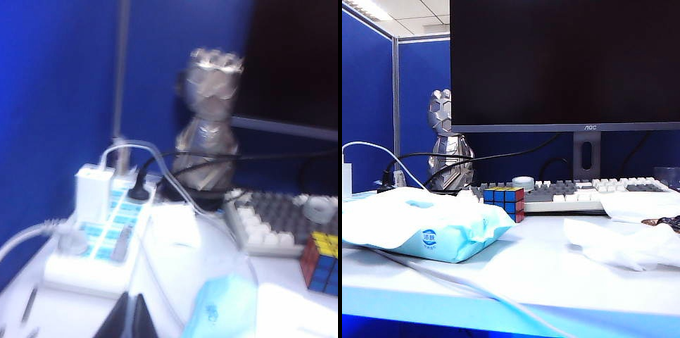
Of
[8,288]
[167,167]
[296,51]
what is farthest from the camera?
[167,167]

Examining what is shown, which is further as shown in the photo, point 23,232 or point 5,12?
point 23,232

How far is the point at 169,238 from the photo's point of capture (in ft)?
1.60

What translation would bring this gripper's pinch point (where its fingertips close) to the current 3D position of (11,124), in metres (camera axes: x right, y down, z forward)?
(-0.142, -0.082, 0.216)

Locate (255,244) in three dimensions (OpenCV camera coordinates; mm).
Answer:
(126, 110, 471)

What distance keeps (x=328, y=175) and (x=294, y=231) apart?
0.864 ft

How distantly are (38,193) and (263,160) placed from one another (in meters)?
0.47

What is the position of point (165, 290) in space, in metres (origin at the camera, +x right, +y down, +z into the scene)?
(-0.005, 0.147, 0.386)

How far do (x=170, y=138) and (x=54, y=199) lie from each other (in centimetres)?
33.1

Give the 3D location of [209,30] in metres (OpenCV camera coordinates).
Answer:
(0.079, -0.269, 0.626)

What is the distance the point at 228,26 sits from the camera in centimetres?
62.0

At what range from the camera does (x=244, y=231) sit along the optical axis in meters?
0.49

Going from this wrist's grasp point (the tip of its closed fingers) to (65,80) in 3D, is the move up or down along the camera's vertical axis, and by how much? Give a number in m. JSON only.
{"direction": "up", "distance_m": 0.154}

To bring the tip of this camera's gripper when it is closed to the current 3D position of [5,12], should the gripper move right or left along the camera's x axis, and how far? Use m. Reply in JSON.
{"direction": "left", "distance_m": 0.129}

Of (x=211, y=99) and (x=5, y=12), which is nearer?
(x=5, y=12)

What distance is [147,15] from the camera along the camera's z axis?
2.059 ft

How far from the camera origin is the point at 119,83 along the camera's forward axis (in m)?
0.67

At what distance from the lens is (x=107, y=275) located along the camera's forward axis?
13.93 inches

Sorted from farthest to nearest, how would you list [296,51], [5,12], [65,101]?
1. [296,51]
2. [65,101]
3. [5,12]

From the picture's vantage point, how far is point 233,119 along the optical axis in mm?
538

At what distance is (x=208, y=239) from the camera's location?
505 mm

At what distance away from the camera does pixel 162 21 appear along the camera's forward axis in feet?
2.06

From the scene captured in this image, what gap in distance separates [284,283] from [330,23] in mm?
383

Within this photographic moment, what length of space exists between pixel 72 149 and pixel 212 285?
280 millimetres

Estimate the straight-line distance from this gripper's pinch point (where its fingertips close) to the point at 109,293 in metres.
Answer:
0.29

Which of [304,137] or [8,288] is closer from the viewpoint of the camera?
[8,288]

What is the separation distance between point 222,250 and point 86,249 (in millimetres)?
209
